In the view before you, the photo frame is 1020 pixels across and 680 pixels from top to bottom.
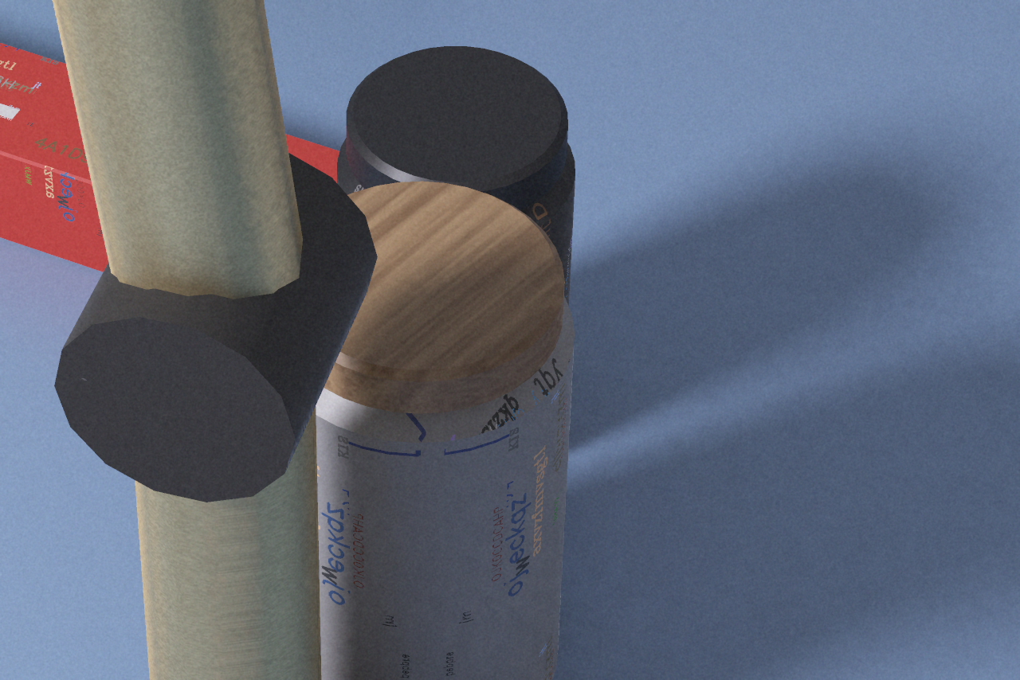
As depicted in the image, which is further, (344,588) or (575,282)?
(575,282)

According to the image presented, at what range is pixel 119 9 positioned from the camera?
27.27 inches

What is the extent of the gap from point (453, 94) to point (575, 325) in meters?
0.126

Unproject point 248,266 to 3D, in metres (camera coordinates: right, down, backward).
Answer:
(-0.056, -0.016, -0.743)

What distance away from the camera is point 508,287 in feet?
2.825

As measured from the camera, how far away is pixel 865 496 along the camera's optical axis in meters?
1.017

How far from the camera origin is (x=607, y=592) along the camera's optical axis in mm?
988

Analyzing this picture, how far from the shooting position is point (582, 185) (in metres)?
1.110

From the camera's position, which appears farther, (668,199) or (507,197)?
(668,199)

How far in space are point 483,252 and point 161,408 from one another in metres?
0.137

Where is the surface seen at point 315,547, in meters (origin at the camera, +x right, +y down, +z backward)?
(-0.046, 0.049, -0.823)

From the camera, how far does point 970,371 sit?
1055mm

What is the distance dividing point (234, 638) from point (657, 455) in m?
0.234

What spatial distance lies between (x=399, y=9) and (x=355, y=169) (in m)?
0.227

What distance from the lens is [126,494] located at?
101.0 cm

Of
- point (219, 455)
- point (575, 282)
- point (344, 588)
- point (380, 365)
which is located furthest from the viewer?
point (575, 282)

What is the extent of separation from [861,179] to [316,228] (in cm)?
37.9

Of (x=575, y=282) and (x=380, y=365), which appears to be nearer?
(x=380, y=365)

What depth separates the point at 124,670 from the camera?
0.963 meters

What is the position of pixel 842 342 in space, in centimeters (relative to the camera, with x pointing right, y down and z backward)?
(10.1, 0.1, -106.2)

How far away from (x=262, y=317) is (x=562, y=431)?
155 millimetres

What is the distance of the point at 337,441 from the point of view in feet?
2.812

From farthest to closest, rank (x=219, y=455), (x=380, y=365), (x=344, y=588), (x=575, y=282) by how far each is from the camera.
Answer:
(x=575, y=282) → (x=344, y=588) → (x=380, y=365) → (x=219, y=455)
